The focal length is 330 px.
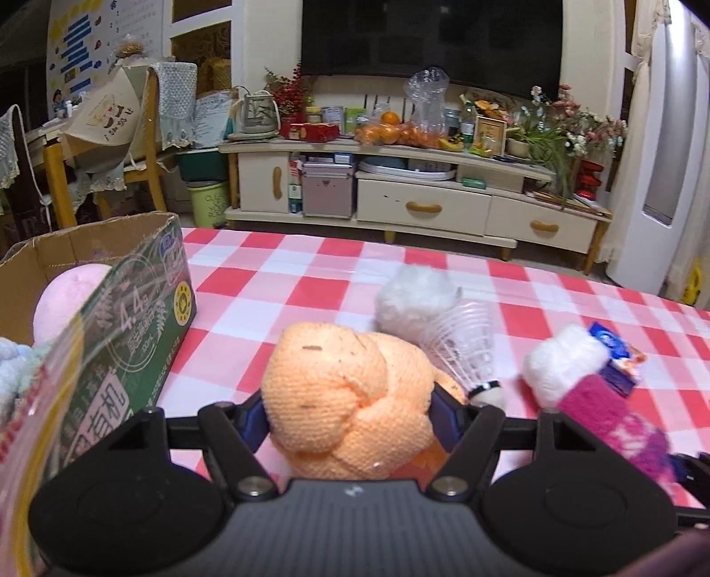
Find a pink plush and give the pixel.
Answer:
(67, 301)

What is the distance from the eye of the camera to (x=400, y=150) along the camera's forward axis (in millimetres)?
1078

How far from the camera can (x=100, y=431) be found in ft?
0.412

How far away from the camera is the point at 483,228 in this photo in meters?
1.175

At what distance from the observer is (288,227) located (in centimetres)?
137.0

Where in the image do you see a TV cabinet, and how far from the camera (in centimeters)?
[422,199], 115.7 centimeters

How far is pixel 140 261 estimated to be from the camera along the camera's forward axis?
0.576 feet

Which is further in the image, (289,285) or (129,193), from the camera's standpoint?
(129,193)

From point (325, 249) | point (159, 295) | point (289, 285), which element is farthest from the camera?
point (325, 249)

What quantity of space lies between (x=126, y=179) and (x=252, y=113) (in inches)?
24.51

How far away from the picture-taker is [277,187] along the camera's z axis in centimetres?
123.8

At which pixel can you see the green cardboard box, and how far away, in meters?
(133, 319), 0.170 meters

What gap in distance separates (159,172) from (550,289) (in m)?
1.470

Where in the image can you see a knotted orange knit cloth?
(346, 391)

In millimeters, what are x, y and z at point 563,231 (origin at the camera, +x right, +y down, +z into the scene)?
(841, -309, 1105)

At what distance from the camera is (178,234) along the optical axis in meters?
0.228

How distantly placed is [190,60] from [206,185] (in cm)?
72.4

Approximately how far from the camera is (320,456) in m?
0.109

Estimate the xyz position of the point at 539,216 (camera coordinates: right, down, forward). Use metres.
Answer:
(0.720, -0.355, 1.098)

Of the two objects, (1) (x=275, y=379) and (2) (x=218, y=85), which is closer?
(1) (x=275, y=379)

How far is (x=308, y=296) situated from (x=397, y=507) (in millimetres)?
269
